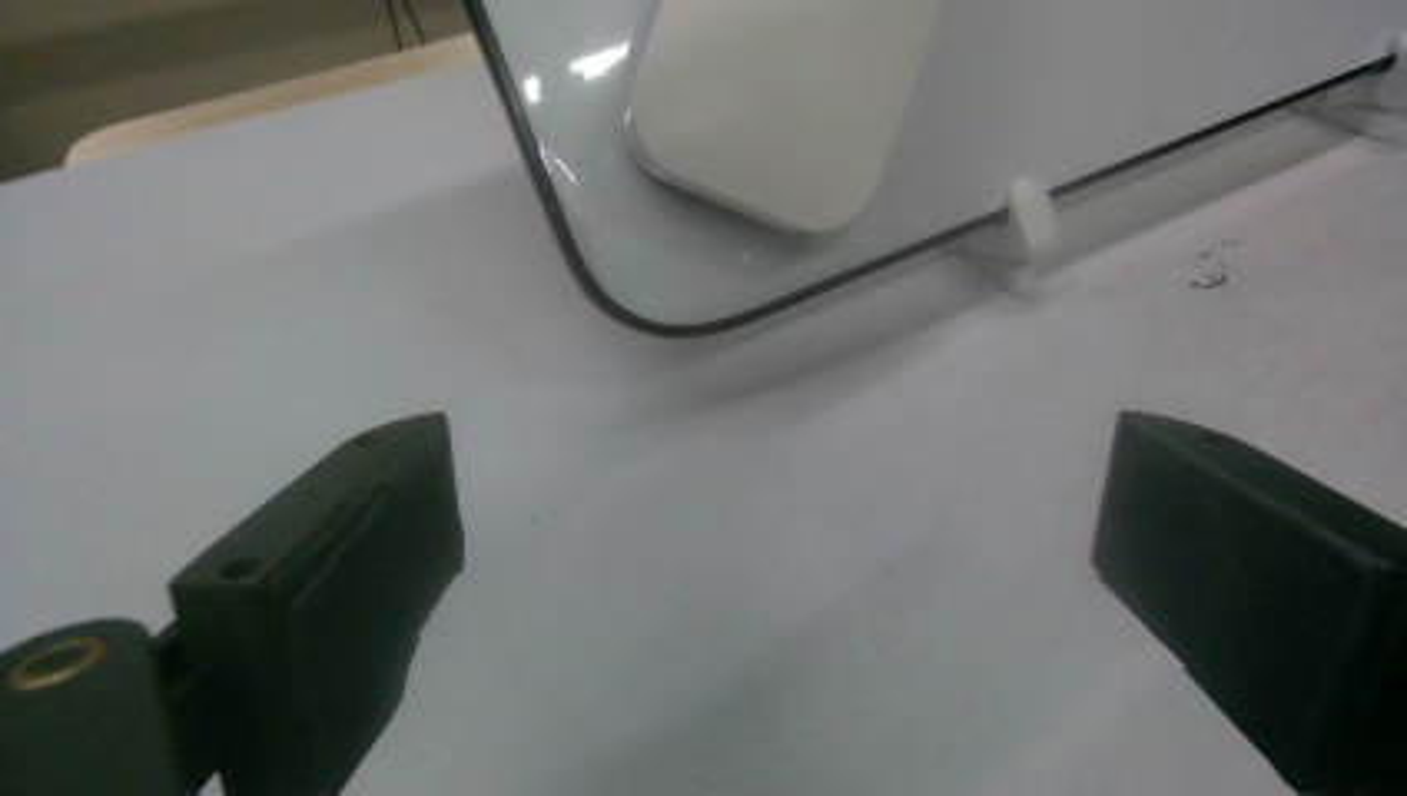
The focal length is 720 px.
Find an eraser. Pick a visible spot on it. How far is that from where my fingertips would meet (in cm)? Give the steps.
Where the fingertips would meet: pixel (765, 446), depth ≈ 11.4 cm
Eraser: pixel (781, 101), depth ≈ 17.9 cm
Forward = object depth - fingertip depth = 17.9 - 11.4 = 6.5 cm
Right of the fingertips ≈ 1.0 cm
Down from the fingertips ≈ -8.1 cm
Distance = √(forward² + right² + down²) = √(6.5² + 1.0² + (-8.1)²) = 10.4 cm
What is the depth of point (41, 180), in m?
0.318
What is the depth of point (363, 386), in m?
0.224
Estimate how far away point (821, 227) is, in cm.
18.4
